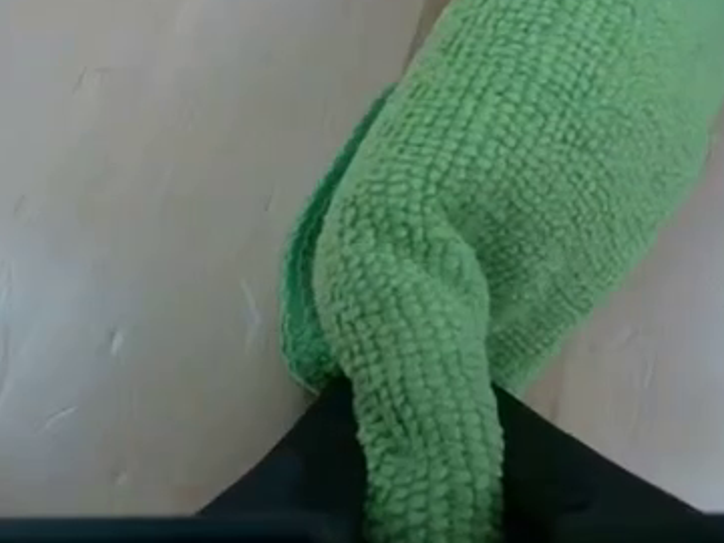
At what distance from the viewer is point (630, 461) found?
0.130 meters

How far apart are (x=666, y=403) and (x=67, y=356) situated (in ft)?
0.380

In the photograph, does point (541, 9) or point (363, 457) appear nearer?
point (363, 457)

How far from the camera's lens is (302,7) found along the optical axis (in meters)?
0.129

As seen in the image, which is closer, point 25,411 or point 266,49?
point 25,411

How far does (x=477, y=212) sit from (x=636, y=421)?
2.59 inches

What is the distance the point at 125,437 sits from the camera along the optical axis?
9.4cm

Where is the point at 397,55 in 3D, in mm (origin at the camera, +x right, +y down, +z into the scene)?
(7, -44, 133)

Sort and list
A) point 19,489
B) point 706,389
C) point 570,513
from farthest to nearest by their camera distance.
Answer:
point 706,389 > point 19,489 > point 570,513

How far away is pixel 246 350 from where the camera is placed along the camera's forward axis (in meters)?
0.102

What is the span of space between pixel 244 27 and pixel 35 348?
2.79 inches

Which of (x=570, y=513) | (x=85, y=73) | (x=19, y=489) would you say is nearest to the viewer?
(x=570, y=513)

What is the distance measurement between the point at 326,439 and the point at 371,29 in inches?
3.54

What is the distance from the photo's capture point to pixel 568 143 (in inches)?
4.08

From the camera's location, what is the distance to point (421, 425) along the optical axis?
0.254 feet

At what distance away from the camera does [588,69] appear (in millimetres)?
106

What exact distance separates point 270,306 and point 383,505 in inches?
1.63

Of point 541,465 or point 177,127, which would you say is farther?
point 177,127

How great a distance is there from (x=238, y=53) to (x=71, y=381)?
0.220ft

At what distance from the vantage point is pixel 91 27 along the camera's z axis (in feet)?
0.379

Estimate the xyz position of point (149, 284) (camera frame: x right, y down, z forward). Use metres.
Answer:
(-0.033, 0.002, 0.099)

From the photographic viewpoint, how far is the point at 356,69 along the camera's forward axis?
0.129m

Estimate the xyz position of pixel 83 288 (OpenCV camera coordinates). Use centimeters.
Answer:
(-4.2, 0.3, 9.6)
